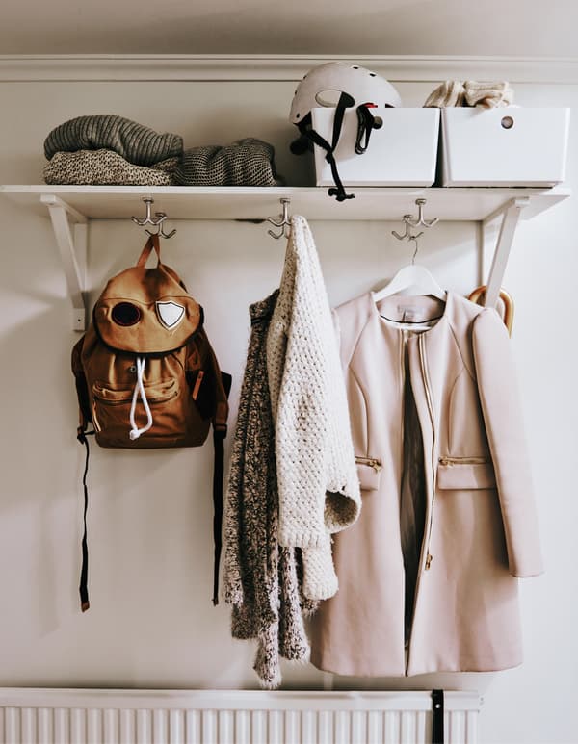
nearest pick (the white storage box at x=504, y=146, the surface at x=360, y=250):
the white storage box at x=504, y=146
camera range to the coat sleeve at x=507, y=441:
5.9 feet
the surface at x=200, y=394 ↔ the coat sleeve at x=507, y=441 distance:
2.1 feet
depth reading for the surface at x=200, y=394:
6.1 feet
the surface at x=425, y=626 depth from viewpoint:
6.0 feet
